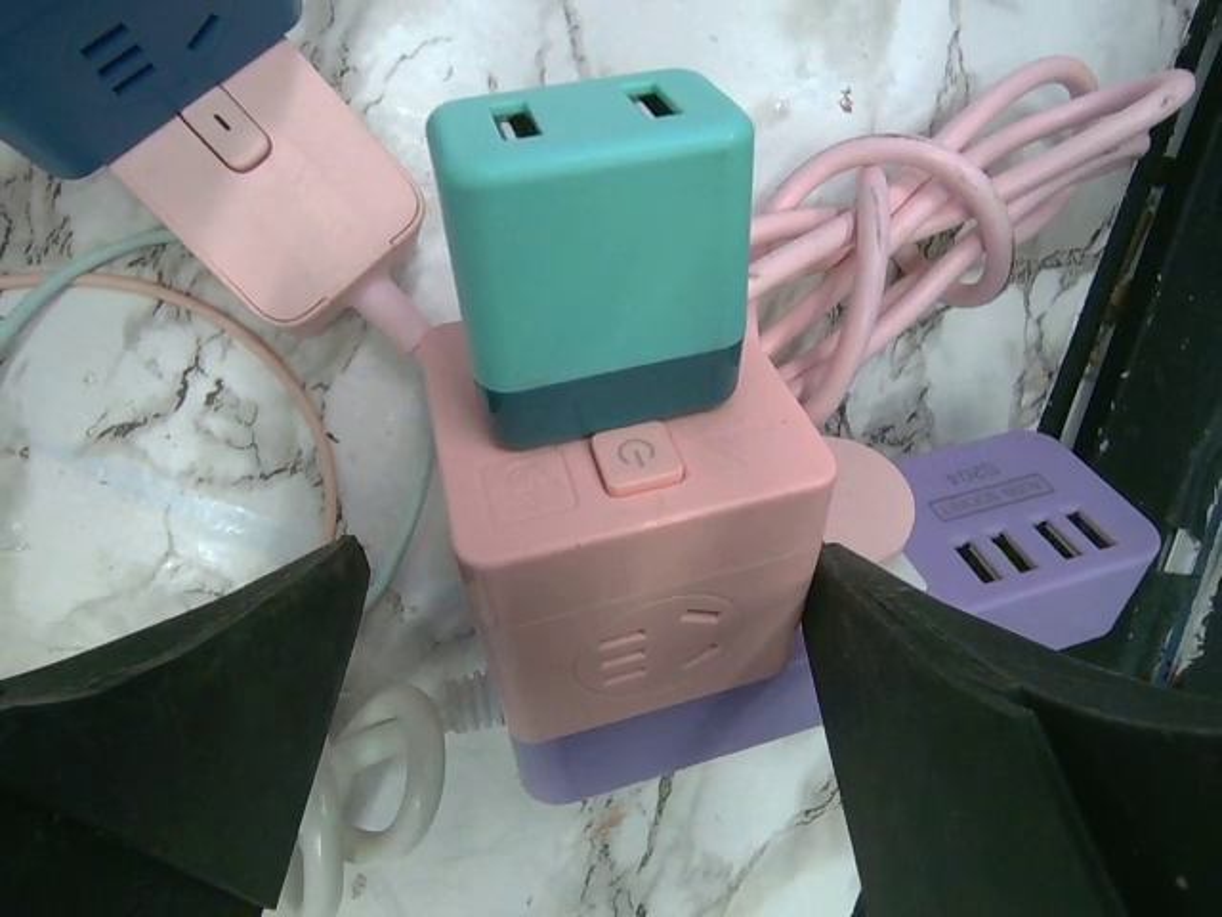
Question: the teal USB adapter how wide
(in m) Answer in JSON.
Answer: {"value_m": 0.039}

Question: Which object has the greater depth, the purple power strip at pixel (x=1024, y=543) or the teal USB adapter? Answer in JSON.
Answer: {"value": "purple power strip"}

